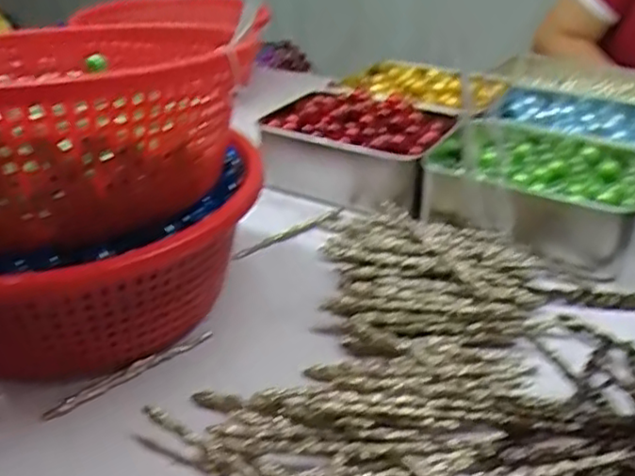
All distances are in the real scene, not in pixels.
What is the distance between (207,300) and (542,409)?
0.292m

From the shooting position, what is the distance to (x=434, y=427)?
0.486 meters

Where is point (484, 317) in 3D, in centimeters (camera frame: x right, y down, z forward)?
(14.9, 7.1, 58.4)

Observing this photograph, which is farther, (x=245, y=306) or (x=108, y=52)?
(x=108, y=52)

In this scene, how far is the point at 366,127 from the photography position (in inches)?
32.18

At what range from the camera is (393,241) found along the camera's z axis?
635 millimetres

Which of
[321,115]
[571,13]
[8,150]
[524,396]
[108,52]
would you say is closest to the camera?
[8,150]

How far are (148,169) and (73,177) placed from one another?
0.057 metres

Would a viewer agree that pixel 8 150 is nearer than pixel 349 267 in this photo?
Yes

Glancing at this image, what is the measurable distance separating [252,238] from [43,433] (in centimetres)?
29.7

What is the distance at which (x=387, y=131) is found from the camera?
0.811 meters

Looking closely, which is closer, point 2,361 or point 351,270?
point 2,361

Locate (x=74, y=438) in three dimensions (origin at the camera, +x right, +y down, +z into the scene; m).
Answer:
(-0.186, 0.155, 0.505)

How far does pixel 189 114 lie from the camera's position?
496 mm

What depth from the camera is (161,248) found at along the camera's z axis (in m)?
0.486

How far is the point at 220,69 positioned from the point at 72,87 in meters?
0.114

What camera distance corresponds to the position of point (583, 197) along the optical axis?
0.712 metres

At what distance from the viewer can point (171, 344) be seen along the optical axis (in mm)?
580

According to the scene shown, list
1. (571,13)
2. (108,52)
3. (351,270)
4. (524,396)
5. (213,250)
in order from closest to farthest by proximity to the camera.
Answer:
(524,396)
(213,250)
(351,270)
(108,52)
(571,13)

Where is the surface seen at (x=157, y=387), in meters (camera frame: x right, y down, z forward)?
(-0.133, 0.124, 0.546)

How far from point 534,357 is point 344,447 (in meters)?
0.206

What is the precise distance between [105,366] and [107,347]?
0.073ft

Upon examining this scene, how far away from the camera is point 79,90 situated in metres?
0.424
